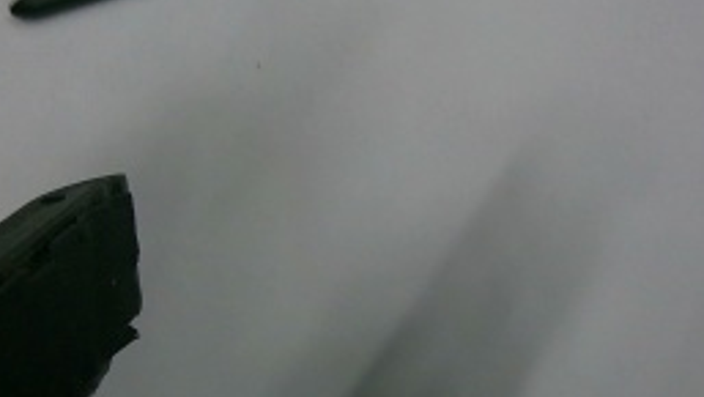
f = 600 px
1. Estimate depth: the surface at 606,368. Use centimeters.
15.5 centimeters.
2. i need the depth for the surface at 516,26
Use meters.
0.179 meters.
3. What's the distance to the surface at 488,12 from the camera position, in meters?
0.180 meters.
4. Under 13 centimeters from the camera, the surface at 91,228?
Yes.
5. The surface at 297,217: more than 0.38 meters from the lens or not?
No.
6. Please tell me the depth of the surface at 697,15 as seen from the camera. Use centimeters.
18.4 centimeters.
